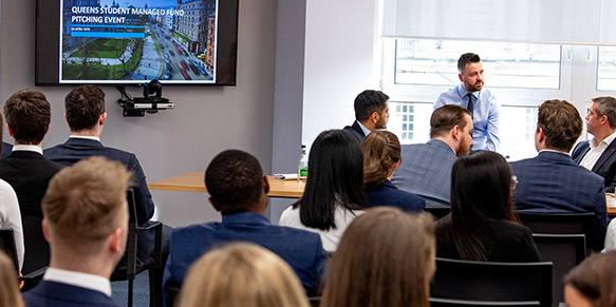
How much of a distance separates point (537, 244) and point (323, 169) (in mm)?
898

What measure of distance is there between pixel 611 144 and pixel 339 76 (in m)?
2.14

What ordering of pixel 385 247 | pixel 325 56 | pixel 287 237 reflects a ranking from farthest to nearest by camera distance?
pixel 325 56 → pixel 287 237 → pixel 385 247

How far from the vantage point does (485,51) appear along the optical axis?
22.5 ft

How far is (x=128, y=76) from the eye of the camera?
6392 millimetres

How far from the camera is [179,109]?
6641mm

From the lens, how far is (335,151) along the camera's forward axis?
311 cm

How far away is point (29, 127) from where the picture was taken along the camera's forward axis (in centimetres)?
356

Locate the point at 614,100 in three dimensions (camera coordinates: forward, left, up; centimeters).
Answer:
(536, -207, 36)

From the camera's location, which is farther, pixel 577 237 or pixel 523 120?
pixel 523 120

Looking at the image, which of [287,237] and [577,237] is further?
[577,237]

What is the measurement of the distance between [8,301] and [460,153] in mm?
3577

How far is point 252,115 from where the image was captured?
6.83 m

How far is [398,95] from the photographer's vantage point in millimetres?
6851

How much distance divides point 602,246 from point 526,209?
400mm

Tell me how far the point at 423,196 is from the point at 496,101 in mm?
2630

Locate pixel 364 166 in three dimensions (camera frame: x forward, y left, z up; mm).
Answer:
(3374, -238, -54)

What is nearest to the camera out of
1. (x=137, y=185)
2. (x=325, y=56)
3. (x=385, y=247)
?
(x=385, y=247)

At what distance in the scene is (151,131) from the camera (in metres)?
6.58

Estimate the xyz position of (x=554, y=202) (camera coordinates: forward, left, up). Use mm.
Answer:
(3780, -1169, -231)

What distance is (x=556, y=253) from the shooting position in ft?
10.4

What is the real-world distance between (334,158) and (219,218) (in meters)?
3.84

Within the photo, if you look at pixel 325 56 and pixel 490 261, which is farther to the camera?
pixel 325 56
